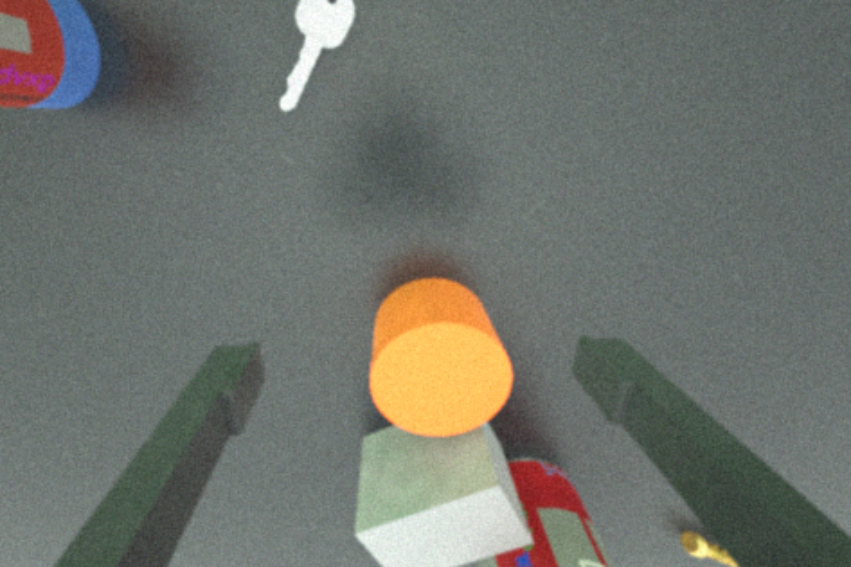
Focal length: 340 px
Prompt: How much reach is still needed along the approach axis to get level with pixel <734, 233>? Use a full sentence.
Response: Counting only the direction the gripper points, pixel <734, 233> is ahead of the jaw tips by 72 millimeters.

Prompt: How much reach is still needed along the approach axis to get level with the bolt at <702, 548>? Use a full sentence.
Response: Counting only the direction the gripper points, the bolt at <702, 548> is ahead of the jaw tips by 61 millimeters.

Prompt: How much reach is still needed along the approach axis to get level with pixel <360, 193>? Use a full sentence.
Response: Counting only the direction the gripper points, pixel <360, 193> is ahead of the jaw tips by 78 millimeters.

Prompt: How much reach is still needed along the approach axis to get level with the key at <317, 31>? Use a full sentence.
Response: Counting only the direction the gripper points, the key at <317, 31> is ahead of the jaw tips by 75 millimeters.

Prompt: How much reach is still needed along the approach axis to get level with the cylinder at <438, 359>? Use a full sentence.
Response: Counting only the direction the gripper points, the cylinder at <438, 359> is ahead of the jaw tips by 39 millimeters.

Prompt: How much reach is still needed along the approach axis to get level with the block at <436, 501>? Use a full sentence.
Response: Counting only the direction the gripper points, the block at <436, 501> is ahead of the jaw tips by 31 millimeters.

